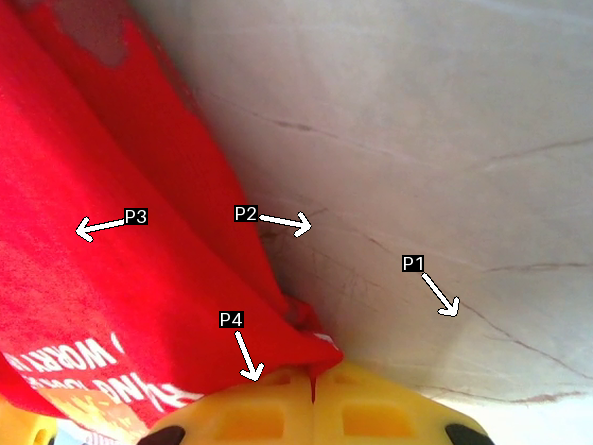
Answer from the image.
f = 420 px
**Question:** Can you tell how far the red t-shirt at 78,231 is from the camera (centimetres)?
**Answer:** 6.6 cm

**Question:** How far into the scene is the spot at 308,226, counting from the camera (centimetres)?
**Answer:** 6.6 cm

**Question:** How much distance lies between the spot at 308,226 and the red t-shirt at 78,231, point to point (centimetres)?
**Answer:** 3.6 cm

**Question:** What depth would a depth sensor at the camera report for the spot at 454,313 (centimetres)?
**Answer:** 6.4 cm

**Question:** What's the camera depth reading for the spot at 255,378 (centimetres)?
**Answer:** 7.5 cm

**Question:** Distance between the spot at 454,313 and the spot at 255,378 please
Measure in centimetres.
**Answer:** 3.7 cm

